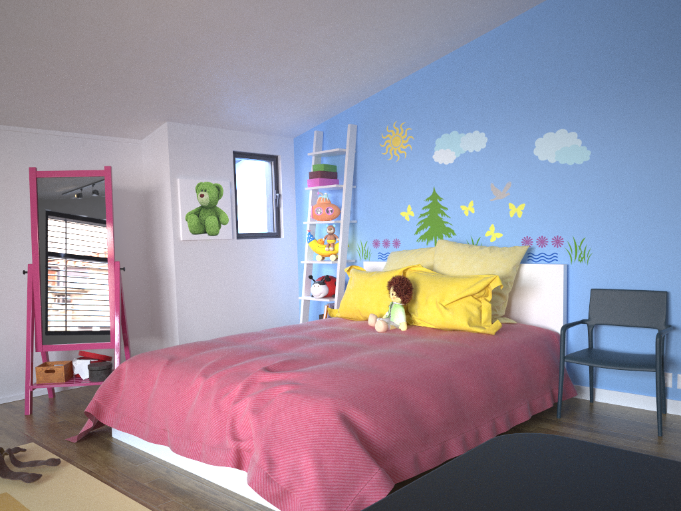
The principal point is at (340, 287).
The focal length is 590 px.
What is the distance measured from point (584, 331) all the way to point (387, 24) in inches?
83.8

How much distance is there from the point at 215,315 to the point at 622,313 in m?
2.82

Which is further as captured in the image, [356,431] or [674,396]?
[674,396]

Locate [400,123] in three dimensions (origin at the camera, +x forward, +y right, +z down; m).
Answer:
(4.26, 0.44, -1.19)

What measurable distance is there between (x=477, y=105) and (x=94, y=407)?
290 centimetres

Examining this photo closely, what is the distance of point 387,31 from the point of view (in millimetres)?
3474

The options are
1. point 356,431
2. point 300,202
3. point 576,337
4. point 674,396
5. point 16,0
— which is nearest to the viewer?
point 356,431

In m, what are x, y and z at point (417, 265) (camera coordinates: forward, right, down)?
(3.65, 0.48, -0.14)

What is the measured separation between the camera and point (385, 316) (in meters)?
3.54

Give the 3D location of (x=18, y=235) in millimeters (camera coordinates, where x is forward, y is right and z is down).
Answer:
(3803, -2081, -336)

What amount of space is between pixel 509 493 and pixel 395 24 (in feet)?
10.8

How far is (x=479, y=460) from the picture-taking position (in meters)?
0.70

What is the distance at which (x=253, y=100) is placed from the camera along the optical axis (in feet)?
13.4

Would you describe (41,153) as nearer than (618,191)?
No

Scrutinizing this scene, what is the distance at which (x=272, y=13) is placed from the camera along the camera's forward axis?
120 inches

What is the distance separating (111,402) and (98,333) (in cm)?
93

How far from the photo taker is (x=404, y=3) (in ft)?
10.5

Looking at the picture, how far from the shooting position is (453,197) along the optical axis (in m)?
4.01

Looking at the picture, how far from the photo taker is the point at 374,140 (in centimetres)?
443

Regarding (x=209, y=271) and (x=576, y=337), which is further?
(x=209, y=271)

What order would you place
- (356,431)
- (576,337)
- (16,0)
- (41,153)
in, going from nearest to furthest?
(356,431) → (16,0) → (576,337) → (41,153)

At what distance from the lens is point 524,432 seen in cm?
298

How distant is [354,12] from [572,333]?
223 centimetres
